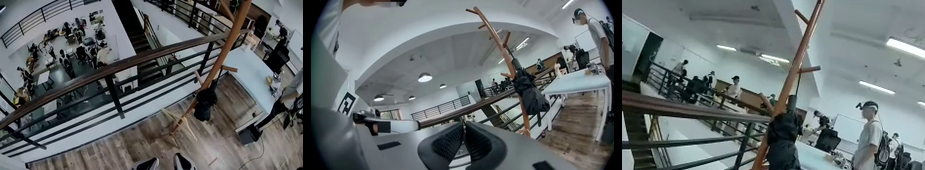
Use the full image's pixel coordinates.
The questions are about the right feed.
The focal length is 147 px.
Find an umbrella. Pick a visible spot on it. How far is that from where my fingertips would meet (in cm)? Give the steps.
Where the fingertips would meet: at (795, 165), depth ≈ 11.0 cm
Umbrella: at (783, 143), depth ≈ 48.9 cm
Ahead = object depth - fingertip depth = 48.9 - 11.0 = 37.9 cm
Right of the fingertips ≈ -1.4 cm
Down from the fingertips ≈ 10.3 cm
Straight-line distance = sqrt(ahead^2 + right^2 + down^2) = sqrt(37.9^2 + (-1.4)^2 + 10.3^2) = 39.3 cm
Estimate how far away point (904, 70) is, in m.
4.015
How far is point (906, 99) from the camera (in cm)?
501.0
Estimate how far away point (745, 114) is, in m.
1.404
